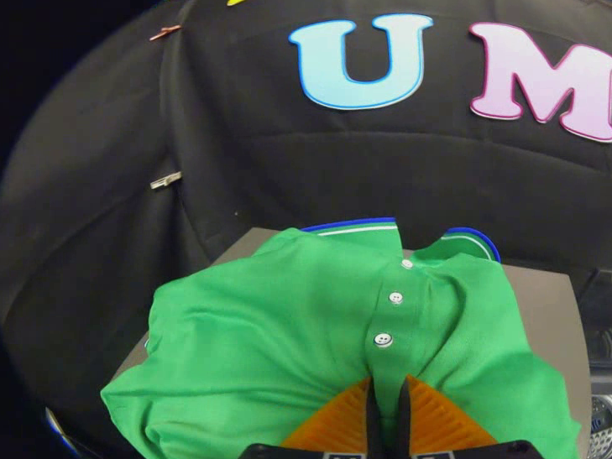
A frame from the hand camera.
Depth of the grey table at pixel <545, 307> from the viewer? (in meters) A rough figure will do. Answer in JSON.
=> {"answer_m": 0.16}
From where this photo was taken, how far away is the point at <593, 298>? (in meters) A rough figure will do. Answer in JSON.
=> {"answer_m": 0.18}
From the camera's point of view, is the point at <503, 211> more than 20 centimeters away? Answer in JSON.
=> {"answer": true}
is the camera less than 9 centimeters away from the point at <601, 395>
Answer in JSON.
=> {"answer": false}
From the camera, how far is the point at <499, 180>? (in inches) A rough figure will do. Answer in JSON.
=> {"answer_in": 21}
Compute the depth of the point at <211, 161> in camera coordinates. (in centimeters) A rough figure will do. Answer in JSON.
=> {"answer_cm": 88}
